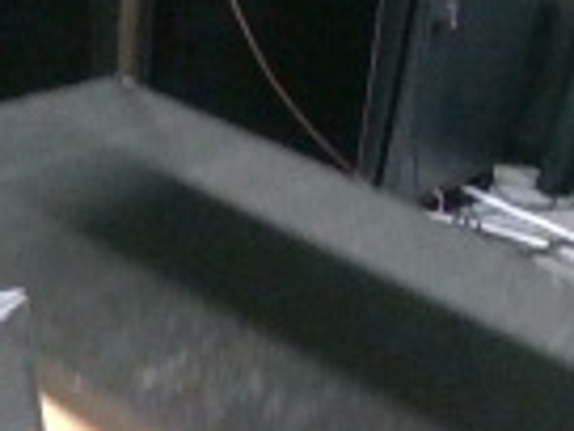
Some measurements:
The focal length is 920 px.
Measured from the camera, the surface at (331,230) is 32.3 centimeters away.
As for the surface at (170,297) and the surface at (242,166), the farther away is the surface at (242,166).
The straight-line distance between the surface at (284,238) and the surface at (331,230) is 1.9 centimeters.
